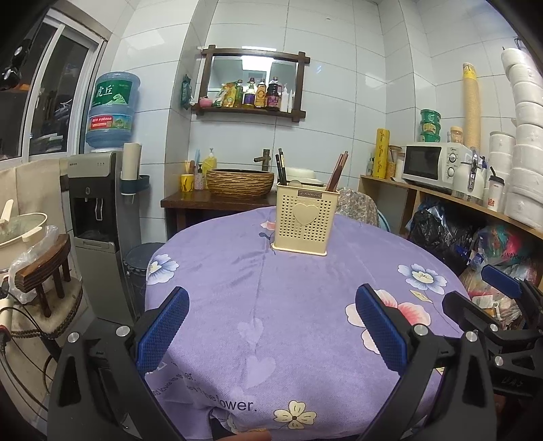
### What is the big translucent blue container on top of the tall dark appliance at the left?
A water cooler jug

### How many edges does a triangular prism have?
Nine

### Quick one: depth of the spot near <195, 201>?
Depth: 952 millimetres.

### depth from camera for the surface at <277, 228>
Maybe 482 millimetres.

### How much farther from the camera is the microwave near <431, 166> than the cream perforated utensil holder near <305, 221>?
376 millimetres more distance.

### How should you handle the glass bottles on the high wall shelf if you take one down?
Grip gently and keep it upright

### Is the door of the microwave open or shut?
The microwave door is shut.

### What's the distance from my viewpoint to the surface at <324, 155>?
It's 1401 millimetres away.

